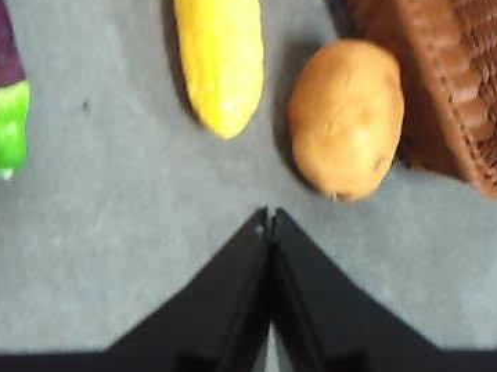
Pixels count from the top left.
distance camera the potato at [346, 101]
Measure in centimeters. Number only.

32

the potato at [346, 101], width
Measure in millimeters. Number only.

61

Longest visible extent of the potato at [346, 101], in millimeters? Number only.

88

